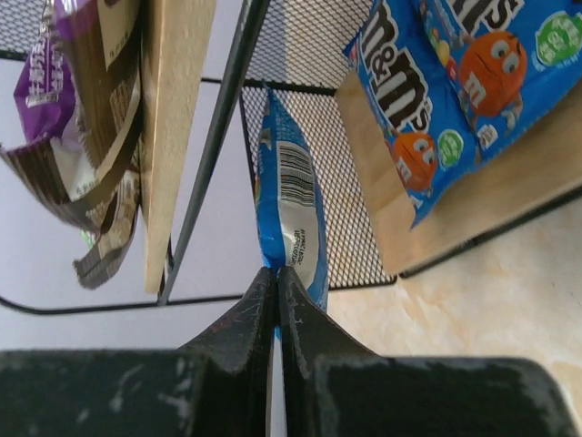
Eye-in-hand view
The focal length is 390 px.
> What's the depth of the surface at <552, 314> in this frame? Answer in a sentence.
In camera coordinates, the surface at <552, 314> has a depth of 17.2 centimeters.
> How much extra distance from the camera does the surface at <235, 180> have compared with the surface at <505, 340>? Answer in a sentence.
Seen from the camera, the surface at <235, 180> lies further off than the surface at <505, 340> by about 6.4 centimeters.
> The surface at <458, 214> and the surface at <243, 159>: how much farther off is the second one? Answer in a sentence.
Along the optical axis, the surface at <243, 159> is offset behind the surface at <458, 214> by 6.1 centimeters.
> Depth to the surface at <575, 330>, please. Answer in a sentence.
In this image, the depth of the surface at <575, 330> is roughly 16.3 centimeters.
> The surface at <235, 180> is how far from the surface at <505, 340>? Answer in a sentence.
Measured in 3D, the distance from the surface at <505, 340> to the surface at <235, 180> is 17.8 centimeters.
